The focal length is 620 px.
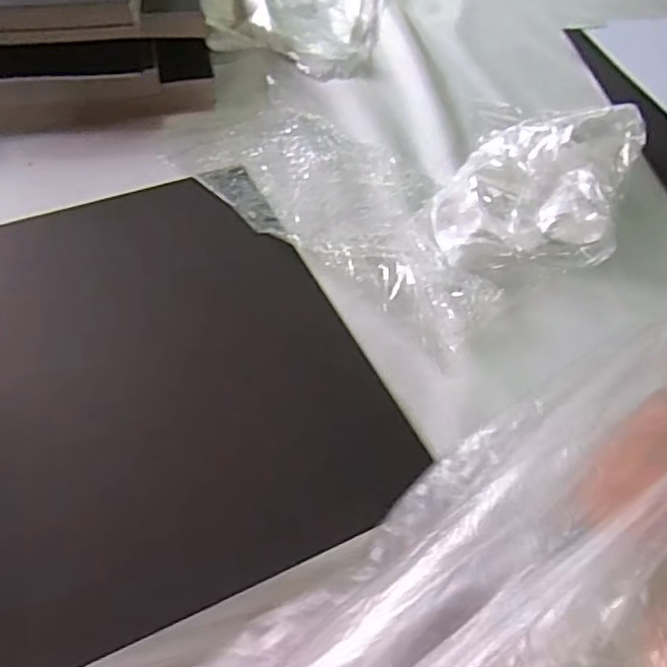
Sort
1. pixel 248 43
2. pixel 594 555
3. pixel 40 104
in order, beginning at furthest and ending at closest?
pixel 248 43 > pixel 40 104 > pixel 594 555

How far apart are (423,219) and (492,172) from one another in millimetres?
91

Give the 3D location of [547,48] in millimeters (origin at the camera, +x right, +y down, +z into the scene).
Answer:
(342, -455, 996)

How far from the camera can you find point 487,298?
65.6 cm

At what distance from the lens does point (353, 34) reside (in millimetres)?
986

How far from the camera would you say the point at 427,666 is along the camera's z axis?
214 mm

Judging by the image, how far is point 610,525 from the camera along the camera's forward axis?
0.212 meters

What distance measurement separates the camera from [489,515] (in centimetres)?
23.8

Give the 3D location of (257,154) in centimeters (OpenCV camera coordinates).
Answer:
(-9.7, -22.8, 79.5)

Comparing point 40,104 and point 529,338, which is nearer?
point 529,338

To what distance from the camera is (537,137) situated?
724mm

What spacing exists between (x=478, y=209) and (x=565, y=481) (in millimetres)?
514

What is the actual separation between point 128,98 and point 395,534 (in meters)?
0.765

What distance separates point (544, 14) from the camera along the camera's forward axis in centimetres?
107.4

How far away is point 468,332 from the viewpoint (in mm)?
627

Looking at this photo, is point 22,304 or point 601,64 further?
point 601,64

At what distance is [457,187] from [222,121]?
345mm

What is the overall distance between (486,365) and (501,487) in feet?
1.227

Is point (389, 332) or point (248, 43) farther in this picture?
point (248, 43)

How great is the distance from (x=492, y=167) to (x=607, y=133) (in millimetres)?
135

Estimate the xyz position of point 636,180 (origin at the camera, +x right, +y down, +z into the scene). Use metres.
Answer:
(0.350, -0.177, 0.721)

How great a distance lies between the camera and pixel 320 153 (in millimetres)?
795

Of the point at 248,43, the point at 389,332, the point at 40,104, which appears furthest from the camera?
the point at 248,43
